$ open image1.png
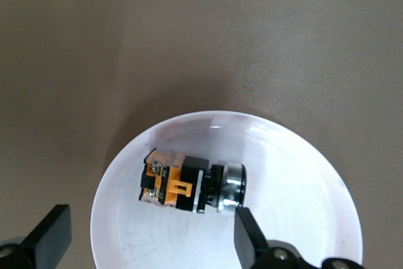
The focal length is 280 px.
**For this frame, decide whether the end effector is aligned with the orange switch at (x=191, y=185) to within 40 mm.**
Yes.

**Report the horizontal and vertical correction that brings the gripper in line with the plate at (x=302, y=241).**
103 mm to the right, 36 mm down.

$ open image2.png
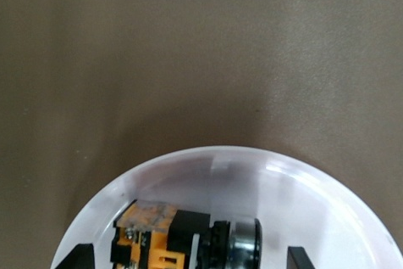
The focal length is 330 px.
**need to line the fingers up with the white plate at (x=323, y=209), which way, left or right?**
Right.

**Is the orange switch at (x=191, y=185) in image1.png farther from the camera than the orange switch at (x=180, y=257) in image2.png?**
Yes.

